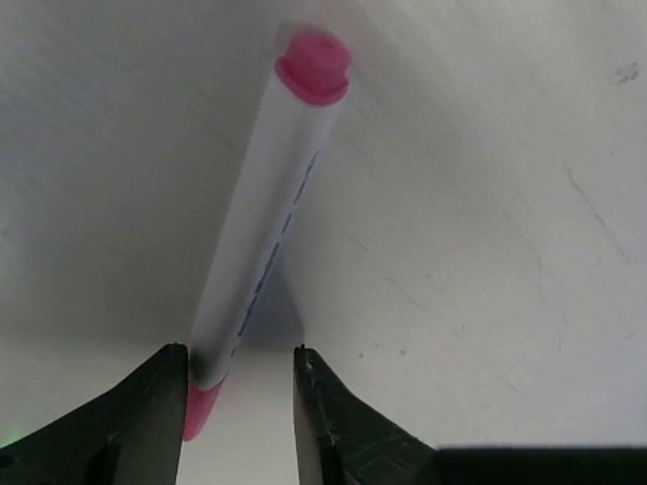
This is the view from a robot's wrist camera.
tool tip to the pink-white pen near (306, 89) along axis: 0.009 metres
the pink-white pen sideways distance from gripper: Right by 0.014 metres
